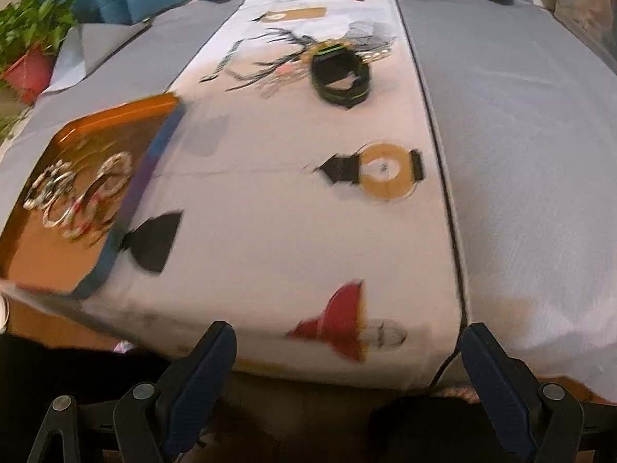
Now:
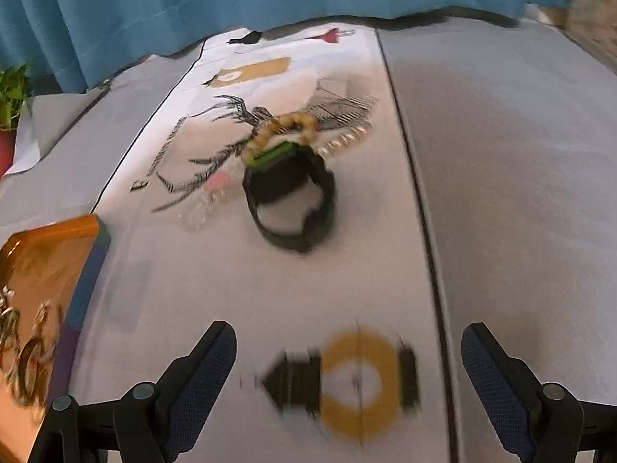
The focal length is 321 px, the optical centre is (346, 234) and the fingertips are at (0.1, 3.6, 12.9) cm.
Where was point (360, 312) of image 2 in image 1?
[384, 135]
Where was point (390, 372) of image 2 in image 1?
[405, 163]
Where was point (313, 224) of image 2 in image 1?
[358, 86]
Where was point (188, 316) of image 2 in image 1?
[263, 142]
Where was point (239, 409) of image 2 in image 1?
[304, 185]
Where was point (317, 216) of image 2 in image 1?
[360, 82]
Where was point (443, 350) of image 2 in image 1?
[437, 155]
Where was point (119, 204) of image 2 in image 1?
[191, 89]
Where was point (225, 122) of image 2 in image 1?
[279, 43]
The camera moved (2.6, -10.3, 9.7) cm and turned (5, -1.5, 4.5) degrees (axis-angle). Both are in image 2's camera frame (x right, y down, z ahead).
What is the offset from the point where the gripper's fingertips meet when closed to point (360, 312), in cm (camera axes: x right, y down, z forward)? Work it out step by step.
In image 1: (384, 135)
Lens distortion: small
Corrected for the turn = (384, 135) rotated by (-5, 1.5, -4.5) degrees = (385, 162)
Shift in y = 162 - 312 = -150 px
Pixels from centre = 162 - 234 = -72 px
Depth = (focal length * move down - pixels from centre * move ahead) / shift = (321 * (-10.3) - (-72) * 9.7) / (-150) = (-3306.3 - (-698.4)) / (-150) = -2607.9 / (-150) = 17.4 cm
Right of the camera = (x - centre x) * depth / focal length = (360 - 346) * 17.4 / 321 = 0.8 cm
Down from the camera = (y - centre y) * depth / focal length = (312 - 234) * 17.4 / 321 = 4.2 cm
From the fingertips = (right, down, depth) - fingertips = (0.8, 4.2, 17.4) - (0.1, 3.6, 12.9) = (0.7, 0.6, 4.5) cm
Between the fingers? no
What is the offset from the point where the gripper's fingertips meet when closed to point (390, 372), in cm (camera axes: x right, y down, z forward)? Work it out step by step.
In image 1: (405, 163)
Lens distortion: small
Corrected for the turn = (405, 163) rotated by (-5, 1.5, -4.5) degrees = (408, 187)
Shift in y = 187 - 372 = -185 px
Pixels from centre = 187 - 234 = -47 px
Depth = (focal length * move down - pixels from centre * move ahead) / shift = (321 * (-10.3) - (-47) * 9.7) / (-185) = (-3306.3 - (-455.9)) / (-185) = -2850.4 / (-185) = 15.4 cm
Right of the camera ≈ 2.2 cm
Down from the camera ≈ 7.1 cm
From the fingertips = (right, down, depth) - fingertips = (2.2, 7.1, 15.4) - (0.1, 3.6, 12.9) = (2.1, 3.5, 2.5) cm
Between the fingers? no
